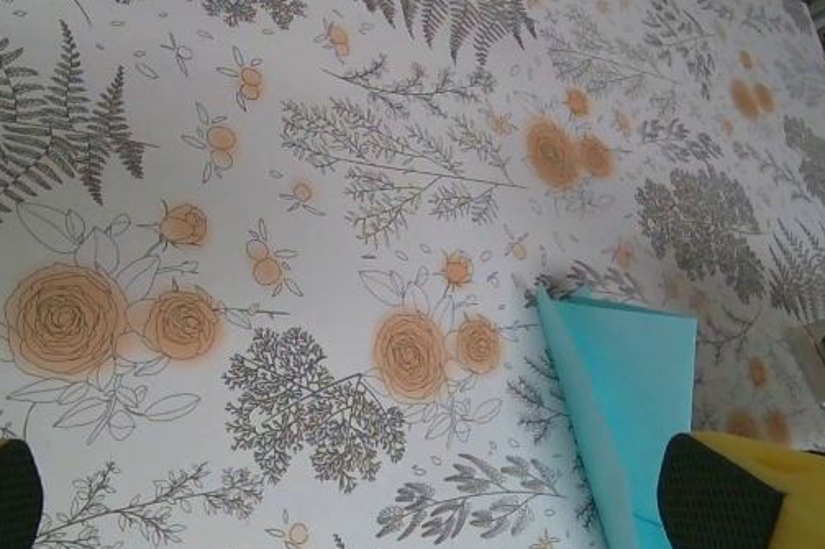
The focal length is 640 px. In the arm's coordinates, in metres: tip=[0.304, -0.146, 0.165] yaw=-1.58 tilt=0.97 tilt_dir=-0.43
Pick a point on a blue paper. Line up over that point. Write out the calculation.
Blue paper: pixel (622, 358)
Going straight down, the gripper lands at: (115, 487)
Offset right in the image ≈ 0.219 m
Offset up in the image ≈ 0.057 m
Image right, in the arm's axes = (cos(yaw), sin(yaw)) = (cos(-1.58), sin(-1.58)) = (-0.009, -1.000)
Image up, in the arm's axes = (-sin(yaw), cos(yaw)) = (1.000, -0.009)
Move = offset right * image right + offset up * image up = 0.219 * (-0.009, -1.000) + 0.057 * (1.000, -0.009) = (0.055, -0.220) m
New position = tip + move = (0.304, -0.146) + (0.055, -0.220) = (0.359, -0.366) m
Length of the move = sqrt(0.055^2 + (-0.220)^2) = 0.227 m
Already lined up (within 0.02 m)? 0.227 >= 0.02, so no
